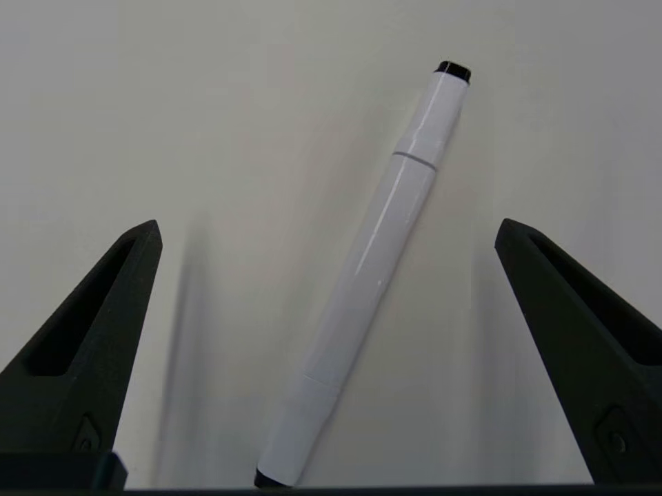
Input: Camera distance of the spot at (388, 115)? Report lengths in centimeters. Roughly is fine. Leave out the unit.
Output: 16
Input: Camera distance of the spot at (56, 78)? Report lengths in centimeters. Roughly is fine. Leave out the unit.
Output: 16
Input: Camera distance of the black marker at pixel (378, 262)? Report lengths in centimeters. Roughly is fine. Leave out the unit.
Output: 15
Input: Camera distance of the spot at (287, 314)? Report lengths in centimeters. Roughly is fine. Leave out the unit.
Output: 16
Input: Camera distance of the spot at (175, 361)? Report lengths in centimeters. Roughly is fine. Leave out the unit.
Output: 15
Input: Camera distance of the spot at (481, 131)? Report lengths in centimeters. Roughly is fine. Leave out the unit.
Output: 16
